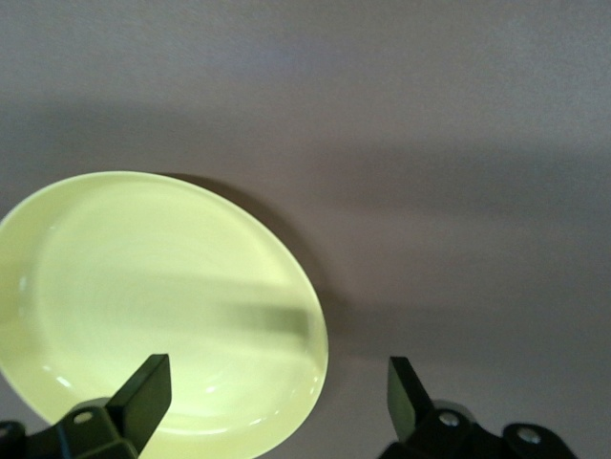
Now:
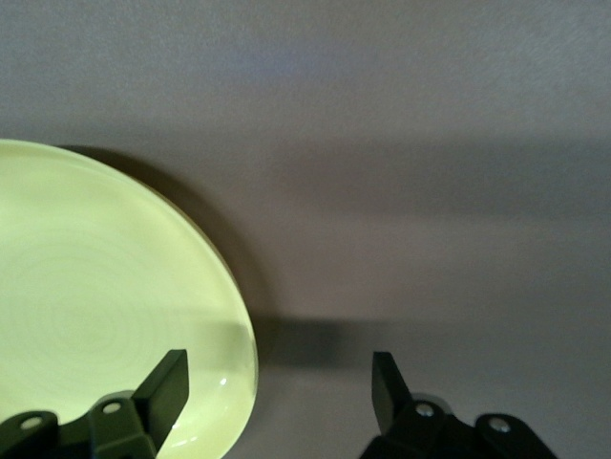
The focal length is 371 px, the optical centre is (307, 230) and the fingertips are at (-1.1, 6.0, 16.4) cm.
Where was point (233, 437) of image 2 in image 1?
[303, 414]
